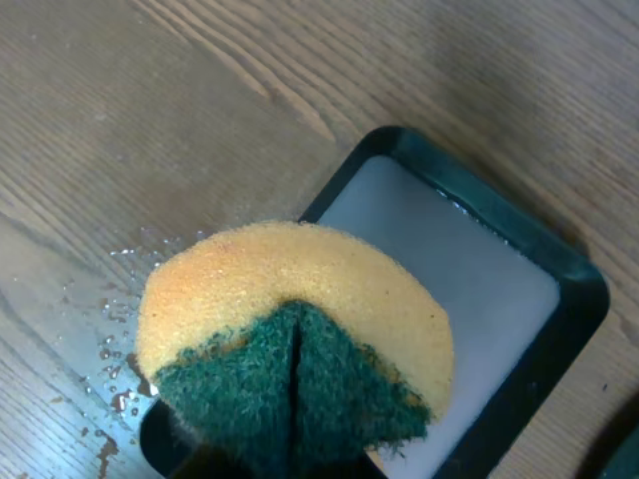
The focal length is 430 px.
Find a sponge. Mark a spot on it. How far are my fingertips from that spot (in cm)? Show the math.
Where the fingertips would meet: pixel (275, 393), depth ≈ 9.5 cm
Sponge: pixel (296, 357), depth ≈ 7.1 cm
Forward = object depth − fingertip depth = 7.1 − 9.5 = -2.4 cm
Right of the fingertips ≈ 0.4 cm
Down from the fingertips ≈ -1.4 cm
Straight-line distance = √(forward² + right² + down²) = √((-2.4)² + 0.4² + (-1.4)²) = 2.8 cm
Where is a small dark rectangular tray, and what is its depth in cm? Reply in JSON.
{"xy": [393, 141], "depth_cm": 29.9}
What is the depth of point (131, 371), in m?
0.31
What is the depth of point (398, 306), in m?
0.08
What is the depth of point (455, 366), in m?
0.30
